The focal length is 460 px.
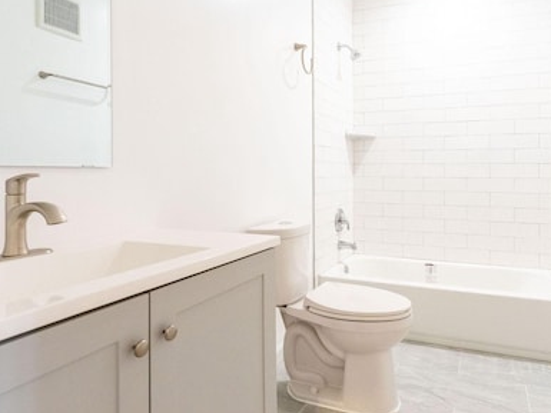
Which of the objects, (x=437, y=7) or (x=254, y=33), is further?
(x=437, y=7)

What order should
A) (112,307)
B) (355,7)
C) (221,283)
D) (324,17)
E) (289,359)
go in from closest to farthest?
(112,307) → (221,283) → (289,359) → (324,17) → (355,7)

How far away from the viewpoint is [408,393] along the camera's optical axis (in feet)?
6.90

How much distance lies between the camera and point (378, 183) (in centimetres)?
374

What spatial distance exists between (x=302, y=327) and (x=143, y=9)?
1.42 metres

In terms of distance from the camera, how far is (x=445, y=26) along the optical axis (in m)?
3.53

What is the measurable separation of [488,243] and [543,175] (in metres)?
0.61

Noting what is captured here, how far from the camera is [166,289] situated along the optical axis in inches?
34.6

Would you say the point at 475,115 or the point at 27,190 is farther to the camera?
the point at 475,115

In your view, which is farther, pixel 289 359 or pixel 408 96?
pixel 408 96

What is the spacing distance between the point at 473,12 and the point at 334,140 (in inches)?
55.3

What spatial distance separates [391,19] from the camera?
3.71m

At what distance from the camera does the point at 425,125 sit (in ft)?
11.7

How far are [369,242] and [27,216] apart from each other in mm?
3024

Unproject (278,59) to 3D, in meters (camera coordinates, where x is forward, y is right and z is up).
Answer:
(2.50, 0.02, 0.78)

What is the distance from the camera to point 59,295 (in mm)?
712

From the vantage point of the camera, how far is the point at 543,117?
10.5 feet

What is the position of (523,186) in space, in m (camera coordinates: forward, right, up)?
(3.26, 1.80, 0.14)

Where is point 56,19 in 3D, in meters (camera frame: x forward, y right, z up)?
(1.30, -0.58, 0.50)

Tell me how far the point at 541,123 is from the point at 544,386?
1.91 m

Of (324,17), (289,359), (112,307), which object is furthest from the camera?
(324,17)

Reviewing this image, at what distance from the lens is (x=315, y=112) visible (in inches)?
119

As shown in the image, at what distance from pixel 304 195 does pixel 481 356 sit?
1.42 meters
